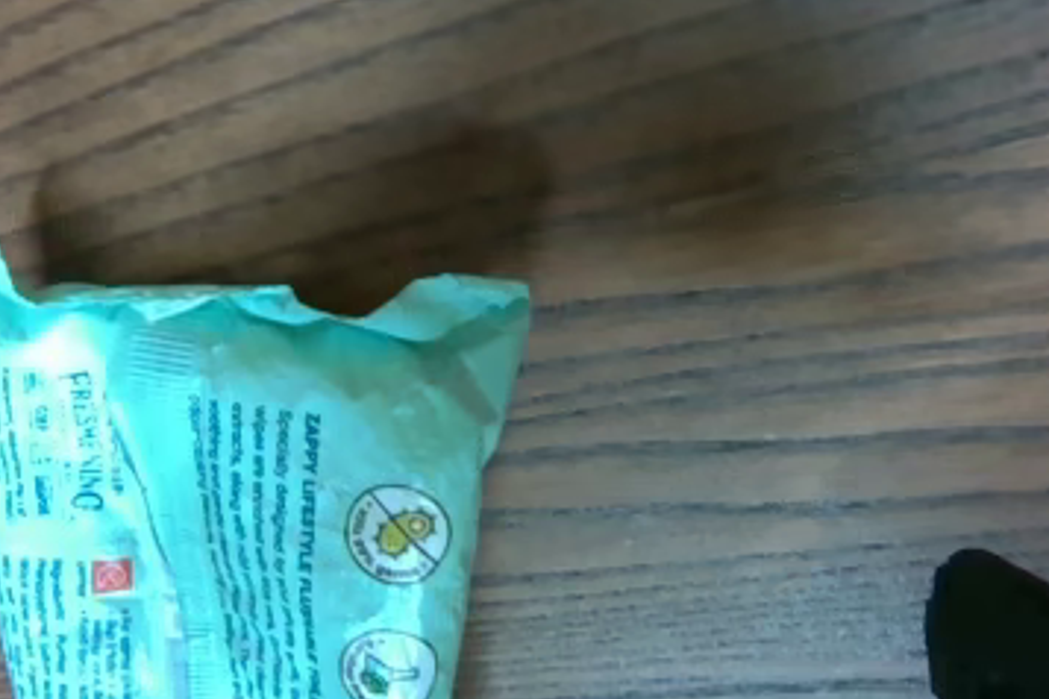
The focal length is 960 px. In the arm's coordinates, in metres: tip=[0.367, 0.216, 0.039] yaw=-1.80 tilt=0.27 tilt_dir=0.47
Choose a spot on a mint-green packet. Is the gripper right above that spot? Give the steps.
Mint-green packet: at (230, 442)
Spot straight below the gripper: (529, 416)
Gap right in the picture ≈ -0.034 m
Gap up in the picture ≈ 0.004 m
Picture right, in the arm's axes = (cos(yaw), sin(yaw)) = (cos(-1.80), sin(-1.80)) = (-0.227, -0.974)
Picture up, in the arm's axes = (-sin(yaw), cos(yaw)) = (0.974, -0.227)
Move = gap right × picture right + gap up × picture up = -0.034 × (-0.227, -0.974) + 0.004 × (0.974, -0.227) = (0.012, 0.032) m
New position = tip + move = (0.367, 0.216) + (0.012, 0.032) = (0.379, 0.248) m
Distance to move = √(0.012² + 0.032²) = 0.034 m
Lined up (within 0.02 m)? 0.034 ≥ 0.02, so no
